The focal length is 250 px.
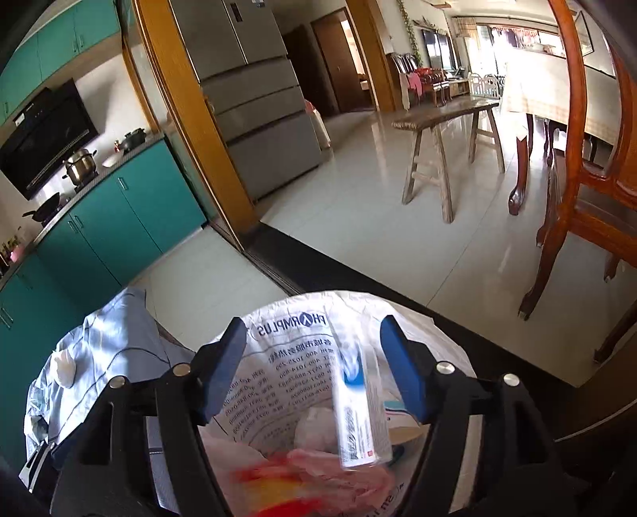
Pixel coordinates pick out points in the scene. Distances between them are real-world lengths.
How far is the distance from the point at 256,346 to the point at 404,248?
849mm

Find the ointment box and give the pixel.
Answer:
(360, 414)

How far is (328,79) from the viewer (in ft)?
11.72

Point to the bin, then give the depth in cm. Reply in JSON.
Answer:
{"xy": [279, 358], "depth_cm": 28.3}

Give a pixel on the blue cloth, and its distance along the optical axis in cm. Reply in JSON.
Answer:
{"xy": [116, 338], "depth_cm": 27.8}

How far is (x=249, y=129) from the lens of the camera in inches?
58.00

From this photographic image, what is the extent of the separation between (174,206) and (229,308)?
0.98 metres

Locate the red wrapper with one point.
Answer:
(275, 483)

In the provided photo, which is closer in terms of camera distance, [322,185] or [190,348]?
[190,348]

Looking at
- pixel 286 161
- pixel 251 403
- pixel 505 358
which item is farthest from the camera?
pixel 286 161

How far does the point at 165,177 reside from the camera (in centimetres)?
138.0

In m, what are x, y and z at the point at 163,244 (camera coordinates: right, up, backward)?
(-1.095, 0.099, -1.528)

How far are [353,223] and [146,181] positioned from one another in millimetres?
1360

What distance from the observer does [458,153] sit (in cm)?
155.4

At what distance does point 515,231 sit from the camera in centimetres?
83.2

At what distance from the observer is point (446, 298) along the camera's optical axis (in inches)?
29.11

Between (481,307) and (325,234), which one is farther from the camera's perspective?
(325,234)

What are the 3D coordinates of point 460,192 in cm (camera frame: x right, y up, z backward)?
(81.0, 36.7, -116.3)

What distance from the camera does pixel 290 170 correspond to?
1807 millimetres

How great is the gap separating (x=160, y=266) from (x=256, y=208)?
817 mm

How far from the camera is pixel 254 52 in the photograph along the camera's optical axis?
4.000 feet
